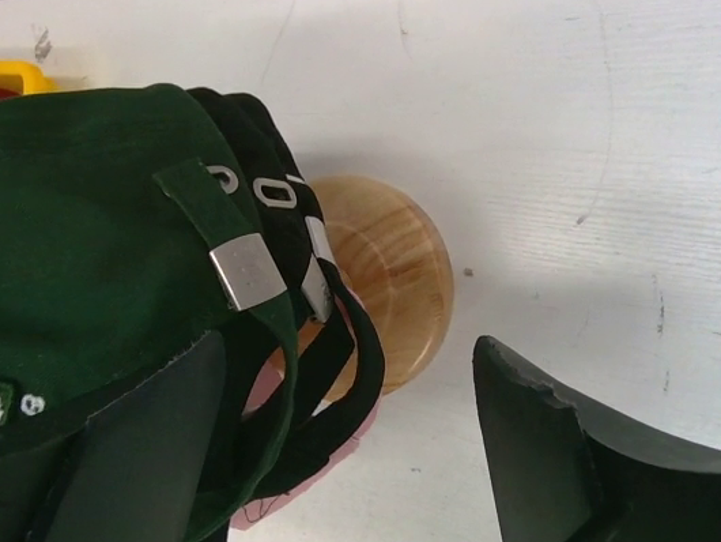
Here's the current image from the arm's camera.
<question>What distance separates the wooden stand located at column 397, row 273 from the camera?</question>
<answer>about 33.8 centimetres</answer>
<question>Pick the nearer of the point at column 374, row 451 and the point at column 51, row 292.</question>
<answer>the point at column 51, row 292</answer>
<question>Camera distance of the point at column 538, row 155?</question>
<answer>about 31.7 centimetres</answer>
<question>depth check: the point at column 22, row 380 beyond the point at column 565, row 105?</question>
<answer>nope</answer>
